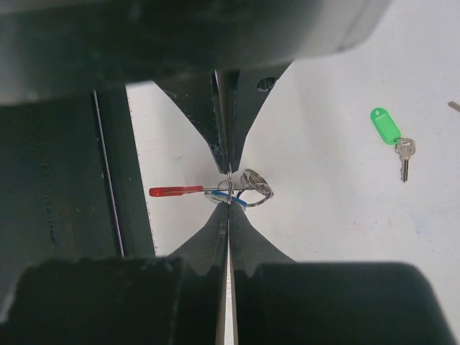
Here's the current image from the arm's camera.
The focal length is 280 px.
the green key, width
0.9 inches
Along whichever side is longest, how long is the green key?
1.9 inches
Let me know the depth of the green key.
13.0 inches
